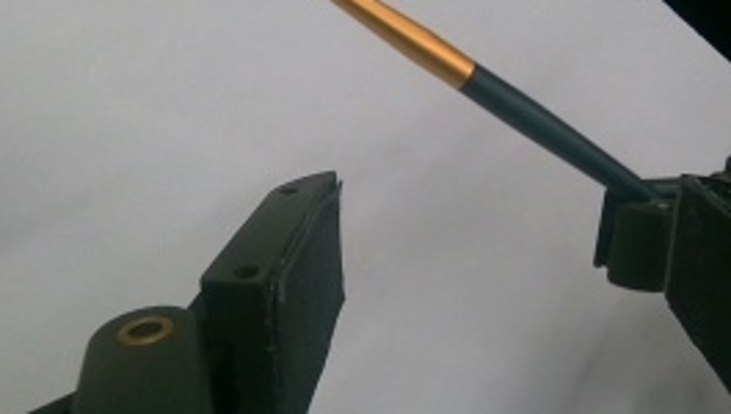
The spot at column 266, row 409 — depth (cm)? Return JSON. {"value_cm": 7.8}
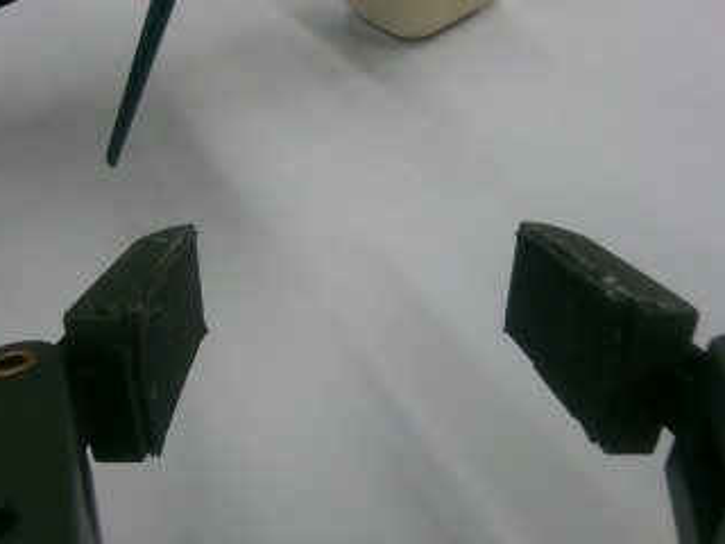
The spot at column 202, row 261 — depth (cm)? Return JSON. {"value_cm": 22.6}
